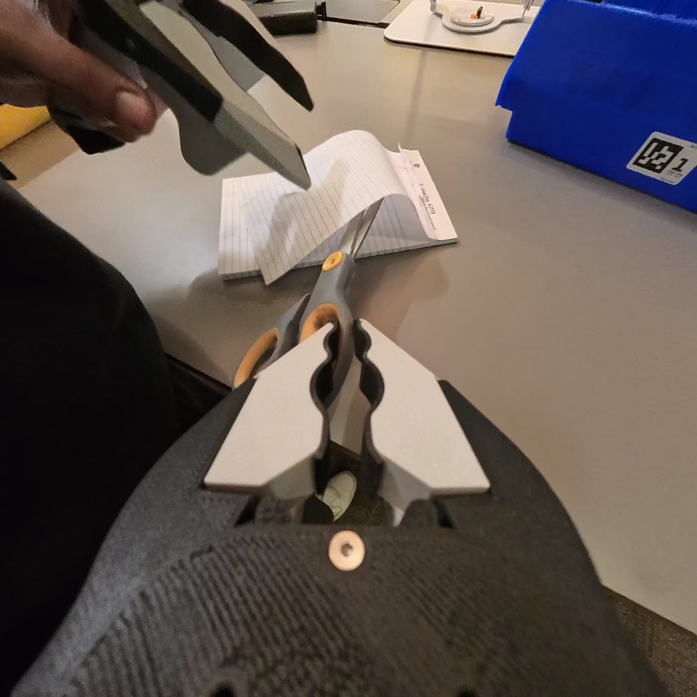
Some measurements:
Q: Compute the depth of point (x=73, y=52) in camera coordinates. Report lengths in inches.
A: 5.2 inches
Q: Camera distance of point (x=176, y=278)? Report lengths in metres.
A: 0.248 metres
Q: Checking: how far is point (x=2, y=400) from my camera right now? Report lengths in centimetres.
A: 12.8 centimetres
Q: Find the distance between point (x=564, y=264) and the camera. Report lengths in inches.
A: 9.2 inches
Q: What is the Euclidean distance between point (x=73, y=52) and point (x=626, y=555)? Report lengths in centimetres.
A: 36.0 centimetres
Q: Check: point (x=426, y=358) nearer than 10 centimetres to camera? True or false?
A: false
